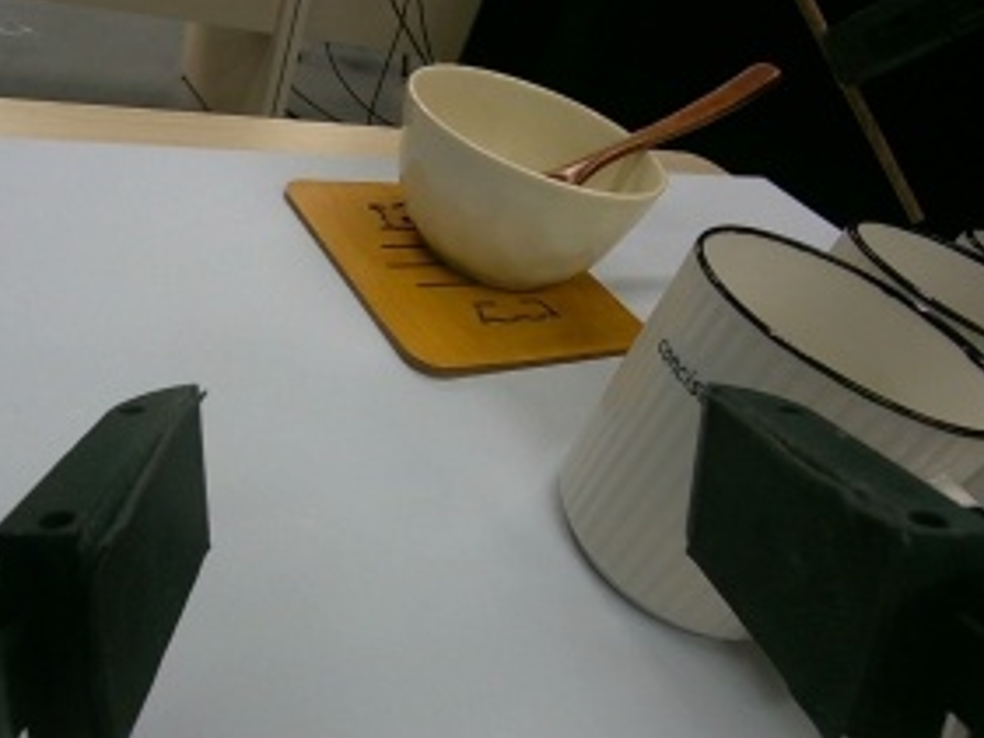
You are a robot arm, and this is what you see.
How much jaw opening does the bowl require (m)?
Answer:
0.10 m.
